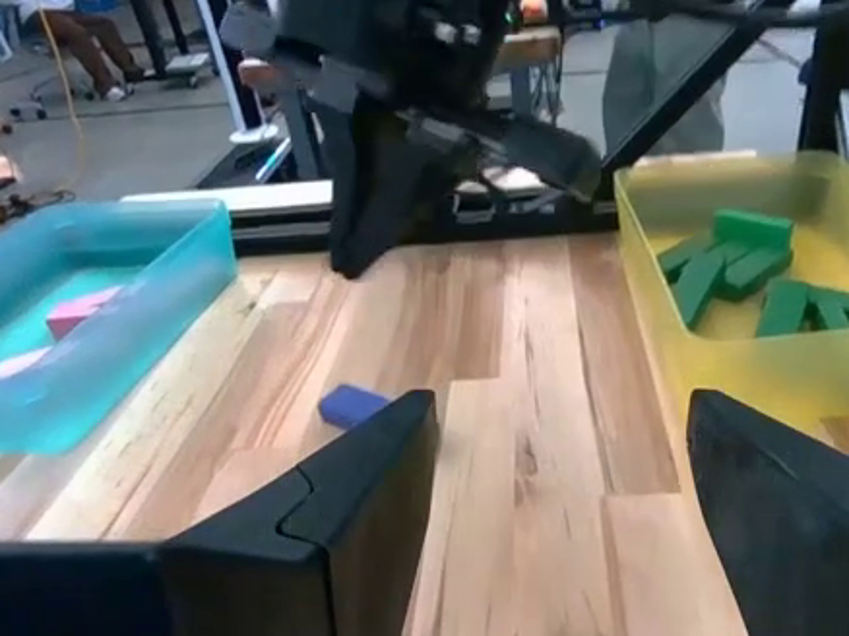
How far should the end effector advance along its axis to be level with the green block at (754, 229) in inches? Answer in JSON.
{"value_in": 15.8}
Relative to the gripper, how far over to the left or right is the blue block at (349, 404) in inches? Answer in JSON. Positive means right.
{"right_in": -4.5}
Align with the green block at (754, 229): left or right? Answer in JSON.
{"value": "right"}
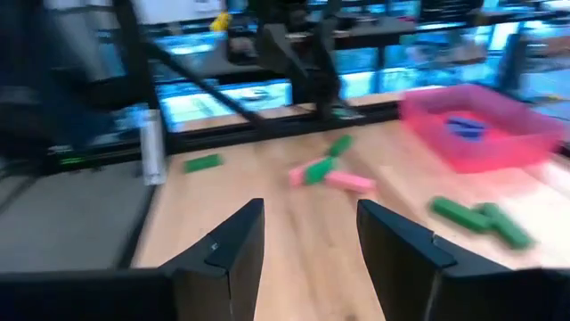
How far should the end effector advance along its axis to be level with the green block at (474, 221) in inches? Answer in JSON.
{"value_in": 9.2}
Relative to the gripper, how far over to the left or right is the green block at (474, 221) in inches? Answer in JSON. Positive means right.
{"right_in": 9.1}
Align with the pink block at (339, 179): left or right? Answer in JSON.
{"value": "right"}
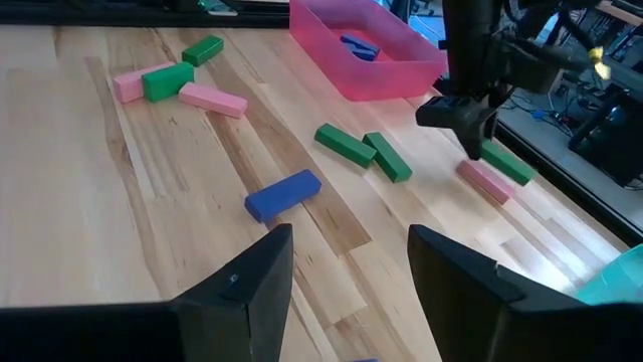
How far should the end effector advance along its axis to be level with the green block at (332, 136) in inches? Answer in JSON.
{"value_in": 11.3}
Relative to the gripper, how far over to the left or right is the pink block at (197, 95) in inches? Answer in JSON. Use signs: + is right.
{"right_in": -6.5}
Align with the blue block at (297, 187): left or right? Answer in JSON.
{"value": "left"}
